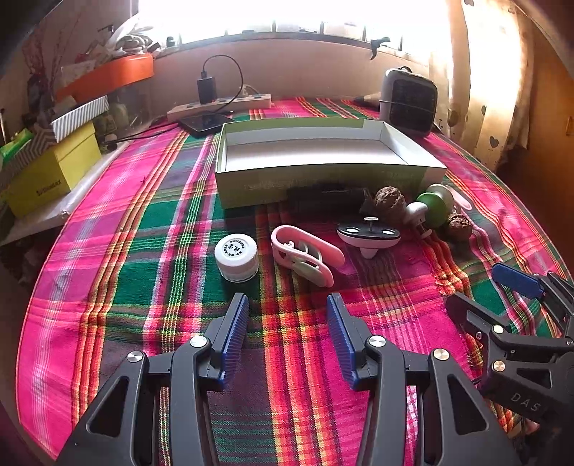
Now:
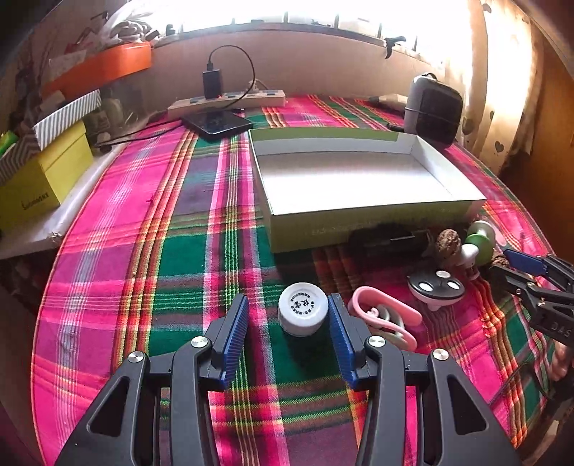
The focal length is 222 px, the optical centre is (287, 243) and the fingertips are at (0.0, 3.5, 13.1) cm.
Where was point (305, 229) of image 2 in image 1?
[243, 185]
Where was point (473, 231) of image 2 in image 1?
[428, 195]
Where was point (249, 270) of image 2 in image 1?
[203, 221]
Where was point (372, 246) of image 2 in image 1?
[304, 198]
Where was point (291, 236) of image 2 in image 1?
[233, 191]
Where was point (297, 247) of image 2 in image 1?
[243, 203]
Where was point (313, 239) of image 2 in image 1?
[253, 194]
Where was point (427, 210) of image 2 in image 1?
[371, 173]
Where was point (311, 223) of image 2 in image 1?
[247, 179]
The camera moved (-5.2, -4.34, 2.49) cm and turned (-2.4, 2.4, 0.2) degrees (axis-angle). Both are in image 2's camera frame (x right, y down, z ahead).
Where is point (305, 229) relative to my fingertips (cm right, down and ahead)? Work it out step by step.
Same point in image 1: (243, 185)
Lens distortion: small
Without the rotation = (243, 185) rotated by (2.4, -2.4, -0.2) degrees = (232, 175)
Shift in x = 232 - 305 = -73 px
Pixels from centre = 232 - 287 = -55 px
Depth = (focal length * move right - pixels from centre * move ahead) / shift = (222 * (-5.2) - (-55) * 2.49) / (-73) = (-1154.4 - (-136.95)) / (-73) = -1017.45 / (-73) = 13.9 cm
Right of the camera = (x - centre x) * depth / focal length = (305 - 287) * 13.9 / 222 = 1.1 cm
Down from the camera = (y - centre y) * depth / focal length = (229 - 243) * 13.9 / 222 = -0.9 cm
From the fingertips = (right, down, depth) - fingertips = (1.1, -0.9, 13.9) - (0.0, 3.5, 13.1) = (1.1, -4.4, 0.8) cm
Between the fingers? no
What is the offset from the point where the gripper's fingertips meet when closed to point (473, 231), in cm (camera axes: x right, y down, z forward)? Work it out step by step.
Same point in image 1: (428, 195)
Lens distortion: too large to triangulate
Estimated depth ≈ 15.9 cm
Right of the camera ≈ 18.1 cm
Down from the camera ≈ -1.2 cm
From the fingertips = (right, down, depth) - fingertips = (18.1, -1.2, 15.9) - (0.0, 3.5, 13.1) = (18.1, -4.7, 2.8) cm
Between the fingers? no
